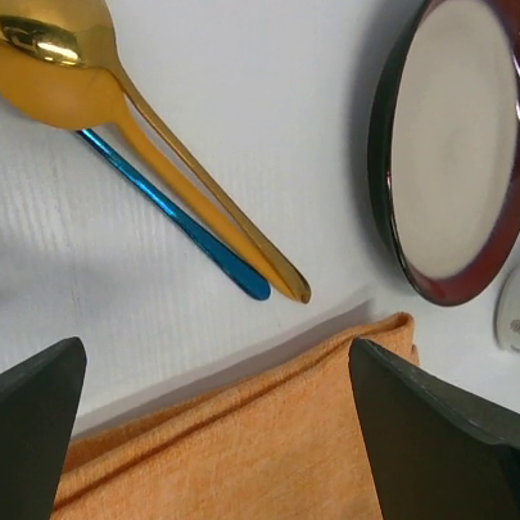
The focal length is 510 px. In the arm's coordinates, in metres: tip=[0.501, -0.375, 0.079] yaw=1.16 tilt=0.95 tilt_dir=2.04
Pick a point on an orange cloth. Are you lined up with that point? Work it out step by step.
Orange cloth: at (235, 489)
Spot straight below the gripper: (114, 313)
Error right in the image ≈ 0.055 m
Error up in the image ≈ -0.095 m
Image right, in the arm's axes = (cos(yaw), sin(yaw)) = (cos(1.16), sin(1.16)) = (0.399, 0.917)
Image up, in the arm's axes = (-sin(yaw), cos(yaw)) = (-0.917, 0.399)
Move = error right · image right + error up · image up = 0.055 · (0.399, 0.917) + (-0.095) · (-0.917, 0.399) = (0.109, 0.013) m
New position = tip + move = (0.501, -0.375) + (0.109, 0.013) = (0.610, -0.362) m
Length of the move = √(0.109² + 0.013²) = 0.110 m
Lined up (within 0.02 m)? 0.110 ≥ 0.02, so no
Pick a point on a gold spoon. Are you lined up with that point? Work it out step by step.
Gold spoon: at (53, 17)
Spot straight below the gripper: (114, 313)
Error right in the image ≈ -0.024 m
Error up in the image ≈ 0.096 m
Image right, in the arm's axes = (cos(yaw), sin(yaw)) = (cos(1.16), sin(1.16)) = (0.399, 0.917)
Image up, in the arm's axes = (-sin(yaw), cos(yaw)) = (-0.917, 0.399)
Move = error right · image right + error up · image up = -0.024 · (0.399, 0.917) + 0.096 · (-0.917, 0.399) = (-0.098, 0.016) m
New position = tip + move = (0.501, -0.375) + (-0.098, 0.016) = (0.403, -0.359) m
Length of the move = √((-0.098)² + 0.016²) = 0.099 m
Lined up (within 0.02 m)? 0.099 ≥ 0.02, so no
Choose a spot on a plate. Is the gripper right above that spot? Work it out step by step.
Plate: at (457, 111)
Spot straight below the gripper: (114, 313)
Error right in the image ≈ 0.236 m
Error up in the image ≈ 0.094 m
Image right, in the arm's axes = (cos(yaw), sin(yaw)) = (cos(1.16), sin(1.16)) = (0.399, 0.917)
Image up, in the arm's axes = (-sin(yaw), cos(yaw)) = (-0.917, 0.399)
Move = error right · image right + error up · image up = 0.236 · (0.399, 0.917) + 0.094 · (-0.917, 0.399) = (0.008, 0.254) m
New position = tip + move = (0.501, -0.375) + (0.008, 0.254) = (0.509, -0.121) m
Length of the move = √(0.008² + 0.254²) = 0.254 m
Lined up (within 0.02 m)? 0.254 ≥ 0.02, so no
